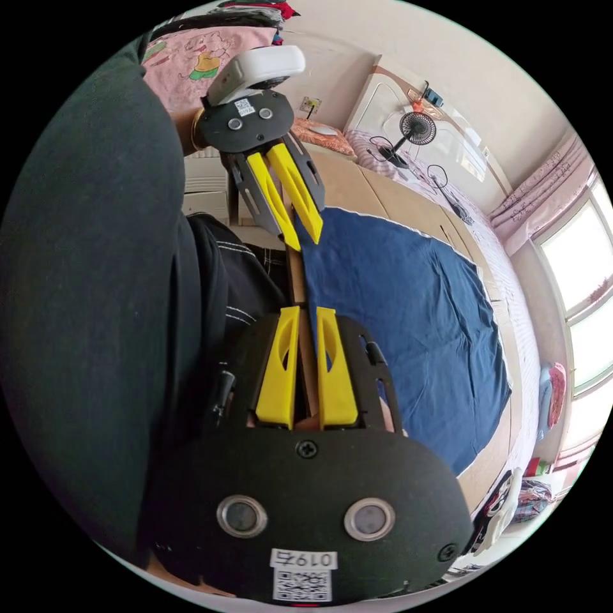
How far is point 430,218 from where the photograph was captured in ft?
2.212

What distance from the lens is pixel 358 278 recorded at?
0.374 meters

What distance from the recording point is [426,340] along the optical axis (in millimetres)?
371

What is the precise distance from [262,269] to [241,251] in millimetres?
52

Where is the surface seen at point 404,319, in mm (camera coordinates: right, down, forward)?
(220, 18, 373)

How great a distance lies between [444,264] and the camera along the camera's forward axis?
0.525 m

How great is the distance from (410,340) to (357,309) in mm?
145

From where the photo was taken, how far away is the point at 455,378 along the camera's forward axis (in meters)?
0.360

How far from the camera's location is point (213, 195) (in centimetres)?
100.6

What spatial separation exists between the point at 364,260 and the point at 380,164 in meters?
0.923

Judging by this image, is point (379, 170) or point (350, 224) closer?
point (350, 224)

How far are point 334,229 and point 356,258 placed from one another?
9.3 centimetres

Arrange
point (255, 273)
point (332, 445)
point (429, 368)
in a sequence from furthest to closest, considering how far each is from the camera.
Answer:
point (429, 368), point (255, 273), point (332, 445)

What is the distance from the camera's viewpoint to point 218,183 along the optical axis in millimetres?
928

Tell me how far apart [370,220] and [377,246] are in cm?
9.9

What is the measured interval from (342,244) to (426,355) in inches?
12.84

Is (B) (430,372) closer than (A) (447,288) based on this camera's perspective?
Yes

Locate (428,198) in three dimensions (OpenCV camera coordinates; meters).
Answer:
(0.737, -0.688, 0.820)

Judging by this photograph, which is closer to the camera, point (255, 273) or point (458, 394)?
point (255, 273)

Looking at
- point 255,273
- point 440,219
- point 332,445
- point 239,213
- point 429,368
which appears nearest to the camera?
point 332,445

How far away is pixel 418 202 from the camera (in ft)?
2.333

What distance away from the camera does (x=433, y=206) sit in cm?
78.4

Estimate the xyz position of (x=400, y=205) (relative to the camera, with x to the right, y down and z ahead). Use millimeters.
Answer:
(377, -434, 600)
